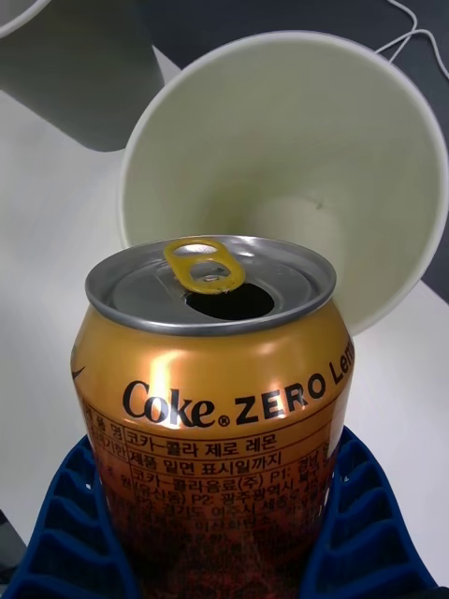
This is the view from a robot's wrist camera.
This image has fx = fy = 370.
[request] I'm trying to tell which is farther from the camera, the green bin near (281,178) or pixel (64,382).
[reply] Pixel (64,382).
[request] Distance between the green bin near (281,178) and pixel (221,36) please
[reply] 110.6 centimetres.
[request] Quick one: depth of pixel (348,190)?
[reply] 34.1 centimetres.
